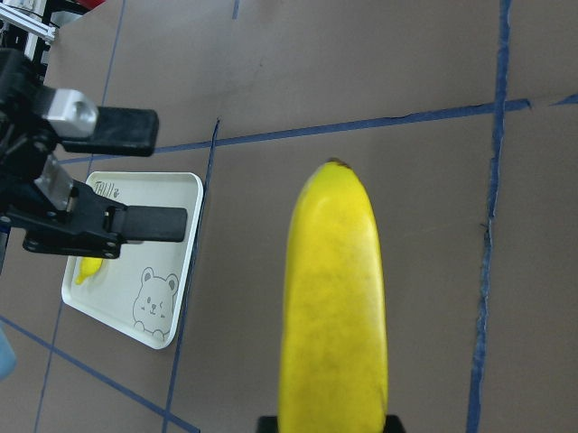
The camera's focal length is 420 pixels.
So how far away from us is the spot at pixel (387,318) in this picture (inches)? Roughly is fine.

16 inches

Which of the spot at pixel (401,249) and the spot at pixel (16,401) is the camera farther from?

the spot at pixel (16,401)

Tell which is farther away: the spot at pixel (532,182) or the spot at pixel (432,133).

the spot at pixel (432,133)

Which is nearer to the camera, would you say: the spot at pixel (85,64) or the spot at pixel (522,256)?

the spot at pixel (522,256)

